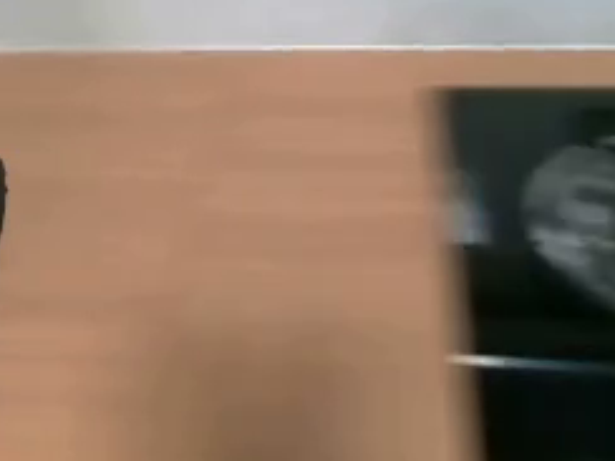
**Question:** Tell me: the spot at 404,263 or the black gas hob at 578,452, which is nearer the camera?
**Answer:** the black gas hob at 578,452

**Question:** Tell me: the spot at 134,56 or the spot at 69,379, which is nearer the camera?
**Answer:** the spot at 69,379

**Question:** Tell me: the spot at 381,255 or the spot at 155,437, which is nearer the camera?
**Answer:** the spot at 155,437

